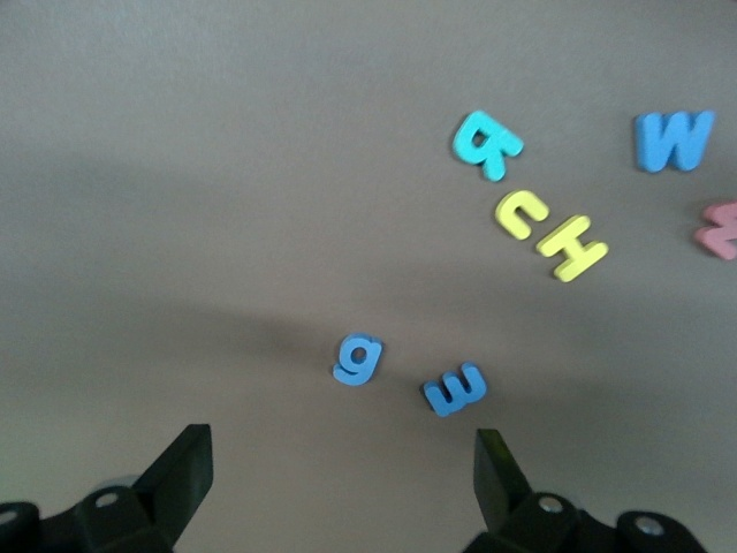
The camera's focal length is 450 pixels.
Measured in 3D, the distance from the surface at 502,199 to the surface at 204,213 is 170 mm.
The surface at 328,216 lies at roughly 256 mm from the camera.
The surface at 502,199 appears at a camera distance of 256 mm.
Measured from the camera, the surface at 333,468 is 304 mm away.
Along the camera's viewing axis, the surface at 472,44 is 235 mm out.
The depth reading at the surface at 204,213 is 253 mm.
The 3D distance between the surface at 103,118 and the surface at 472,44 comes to 201 mm.
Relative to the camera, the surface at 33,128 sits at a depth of 237 mm.
